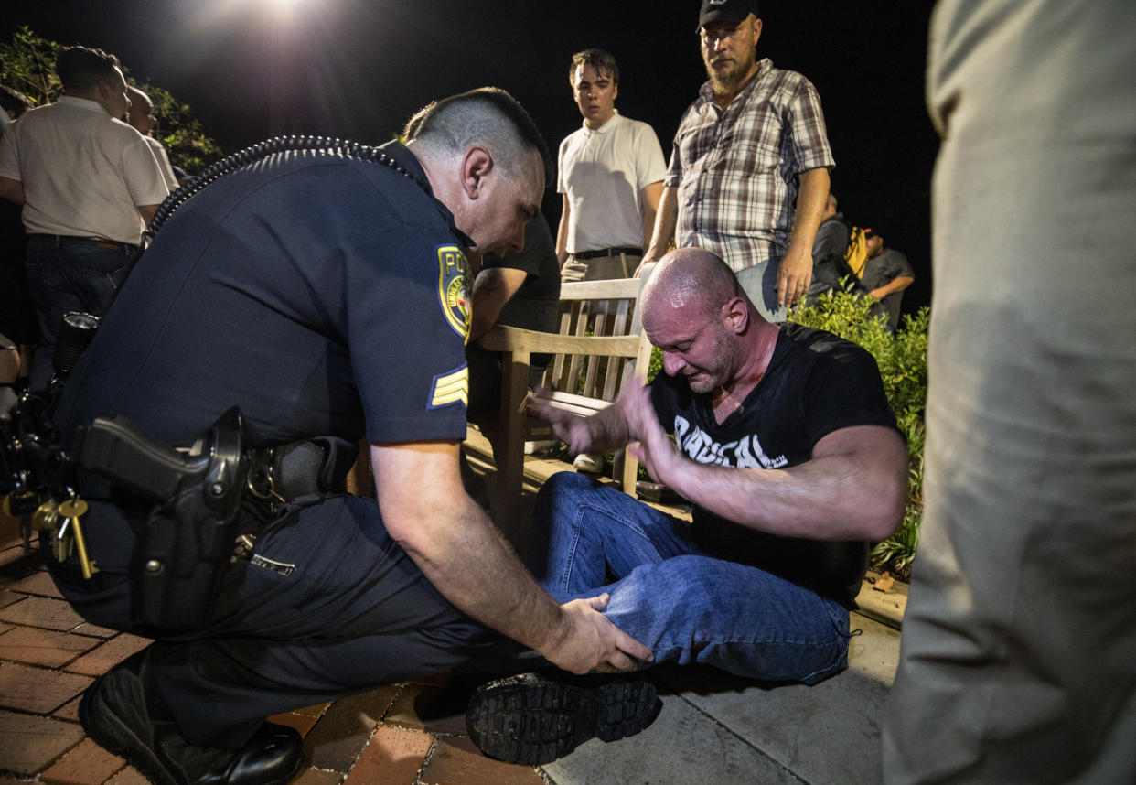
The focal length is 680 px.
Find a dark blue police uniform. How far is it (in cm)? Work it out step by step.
Location: (296, 366)
Opposite edges: (238, 743), (310, 153)
Span in the image = √((310 − 238)² + (743 − 153)²) = 594 px
Physical span ≈ 65.6 cm
Distance = focal length × physical span / span in the image = 680 × 65.6 / 594 = 75.1 cm
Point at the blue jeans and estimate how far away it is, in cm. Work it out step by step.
Location: (681, 587)
Opposite edges: (536, 517), (845, 667)
Span in the image = √((845 − 536)² + (667 − 517)²) = 343 px
Physical span ≈ 49.9 cm
Distance = focal length × physical span / span in the image = 680 × 49.9 / 343 = 98.9 cm
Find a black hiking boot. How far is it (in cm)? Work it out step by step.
Location: (557, 715)
Opposite edges: (466, 726), (657, 701)
Span in the image = √((657 − 466)² + (726 − 701)²) = 193 px
Physical span ≈ 24.7 cm
Distance = focal length × physical span / span in the image = 680 × 24.7 / 193 = 87.0 cm
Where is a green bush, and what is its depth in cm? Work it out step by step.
Location: (897, 391)
Opposite edges: (866, 297), (909, 573)
Span in the image = √((909 − 866)² + (573 − 297)²) = 279 px
Physical span ≈ 75.8 cm
Distance = focal length × physical span / span in the image = 680 × 75.8 / 279 = 184.7 cm
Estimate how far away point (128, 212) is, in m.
1.940
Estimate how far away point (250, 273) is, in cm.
73.6
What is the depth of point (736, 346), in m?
1.121
